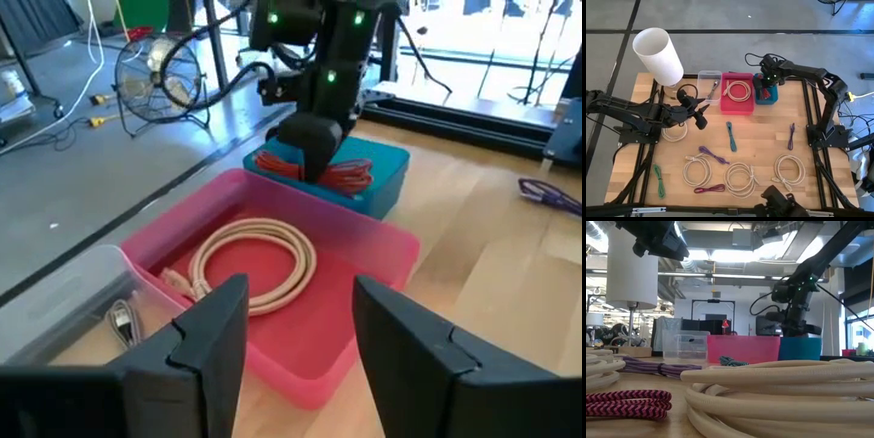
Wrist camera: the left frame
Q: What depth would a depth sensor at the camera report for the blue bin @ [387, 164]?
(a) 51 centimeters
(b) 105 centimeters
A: a
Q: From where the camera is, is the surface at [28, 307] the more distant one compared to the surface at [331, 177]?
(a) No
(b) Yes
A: a
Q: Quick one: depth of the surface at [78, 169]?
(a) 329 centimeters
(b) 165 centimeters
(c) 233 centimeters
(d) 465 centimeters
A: c
